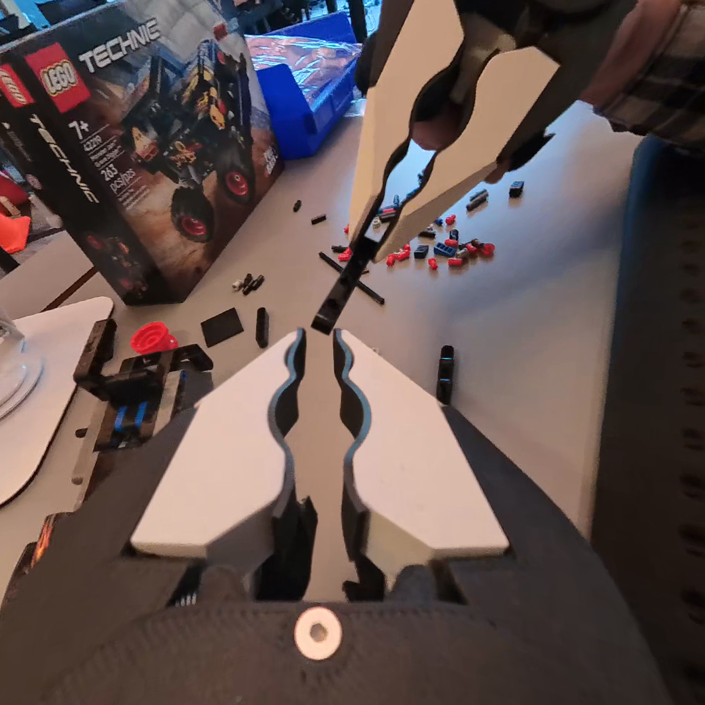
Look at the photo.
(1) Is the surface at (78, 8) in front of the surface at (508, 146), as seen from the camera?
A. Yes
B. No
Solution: B
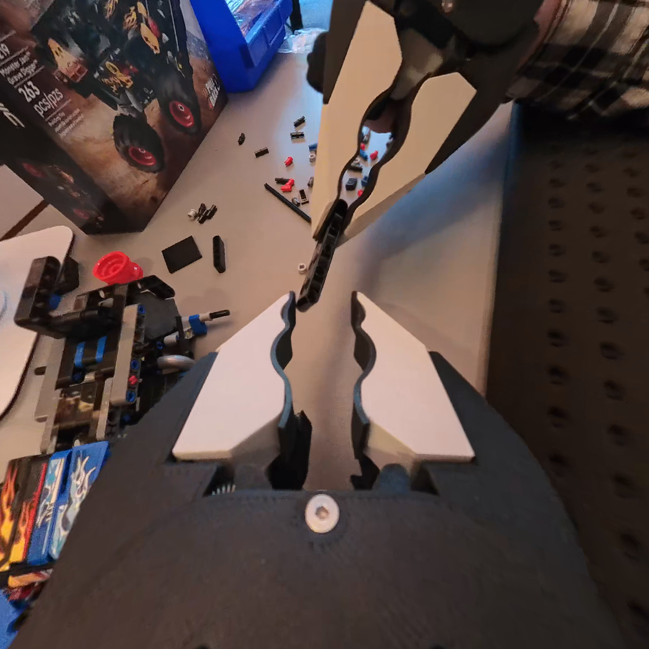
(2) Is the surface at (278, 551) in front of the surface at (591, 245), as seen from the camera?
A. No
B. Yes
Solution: B
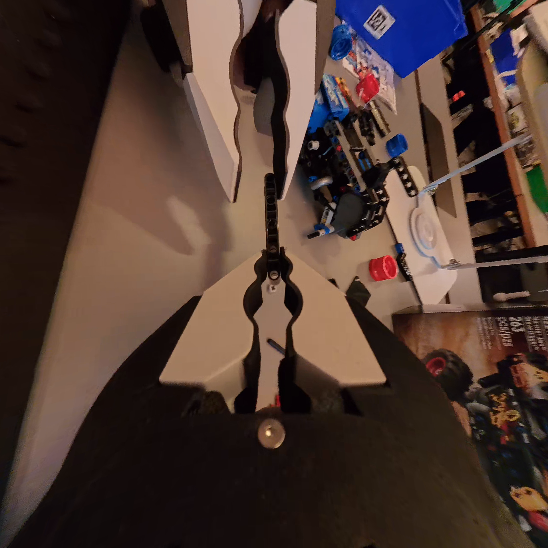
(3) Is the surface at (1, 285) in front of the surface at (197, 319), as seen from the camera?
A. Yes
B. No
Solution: B
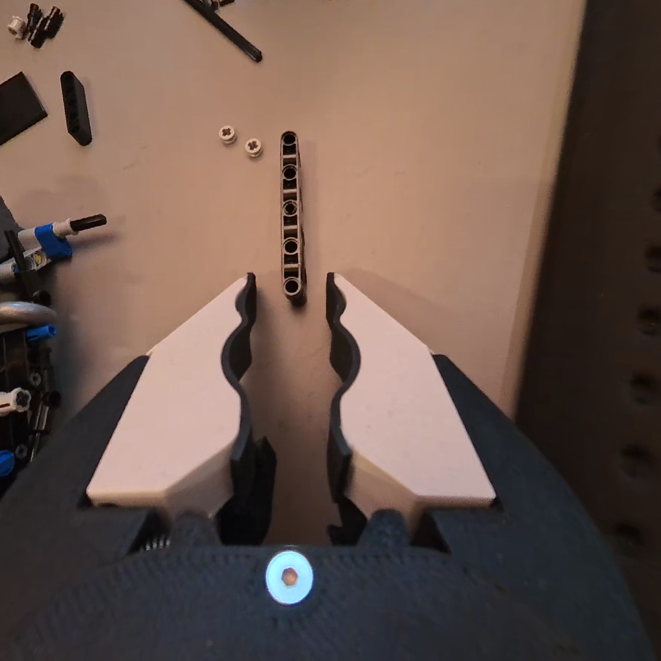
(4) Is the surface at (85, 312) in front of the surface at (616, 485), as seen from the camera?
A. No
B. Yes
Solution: A
